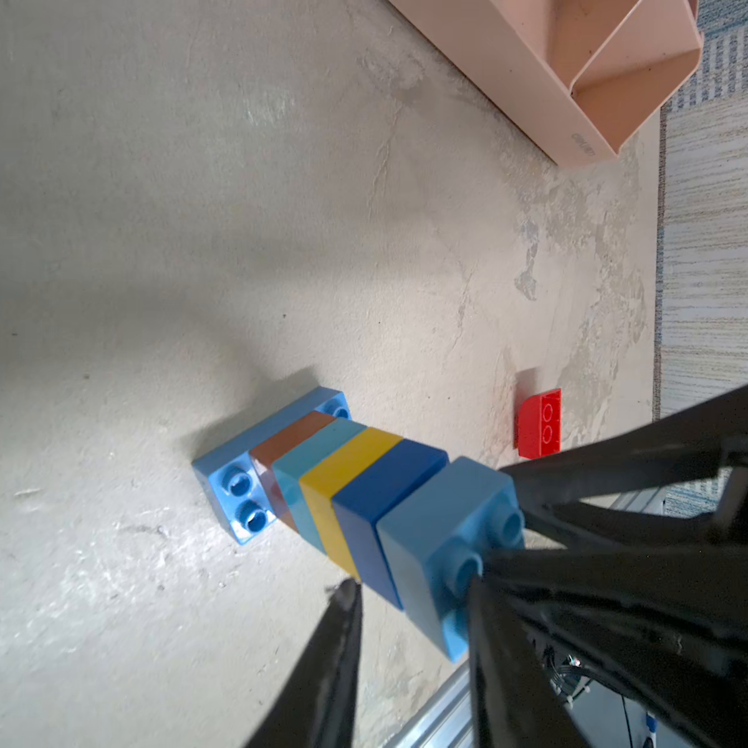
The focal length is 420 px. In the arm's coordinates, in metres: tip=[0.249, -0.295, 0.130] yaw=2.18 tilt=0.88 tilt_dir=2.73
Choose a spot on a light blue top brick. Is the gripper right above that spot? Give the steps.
Light blue top brick: pixel (439, 538)
Going straight down, the gripper lands at: (422, 599)
Offset right in the picture ≈ 0.002 m
Offset up in the picture ≈ 0.015 m
Picture right, in the arm's axes = (cos(yaw), sin(yaw)) = (cos(2.18), sin(2.18)) = (-0.572, 0.820)
Picture up, in the arm's axes = (-sin(yaw), cos(yaw)) = (-0.820, -0.572)
Move = offset right · picture right + offset up · picture up = 0.002 · (-0.572, 0.820) + 0.015 · (-0.820, -0.572) = (-0.013, -0.007) m
Target = tip + move = (0.249, -0.295) + (-0.013, -0.007) = (0.236, -0.302) m
Distance to move = √((-0.013)² + (-0.007)²) = 0.015 m
Lined up (within 0.02 m)? 0.015 < 0.02, so yes
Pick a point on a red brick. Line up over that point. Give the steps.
Red brick: pixel (538, 424)
Going straight down, the gripper lands at: (422, 599)
Offset right in the picture ≈ 0.214 m
Offset up in the picture ≈ -0.004 m
Picture right, in the arm's axes = (cos(yaw), sin(yaw)) = (cos(2.18), sin(2.18)) = (-0.572, 0.820)
Picture up, in the arm's axes = (-sin(yaw), cos(yaw)) = (-0.820, -0.572)
Move = offset right · picture right + offset up · picture up = 0.214 · (-0.572, 0.820) + (-0.004) · (-0.820, -0.572) = (-0.119, 0.178) m
Target = tip + move = (0.249, -0.295) + (-0.119, 0.178) = (0.130, -0.117) m
Distance to move = √((-0.119)² + 0.178²) = 0.214 m
Lined up to begin with (within 0.02 m)? 0.214 ≥ 0.02, so no
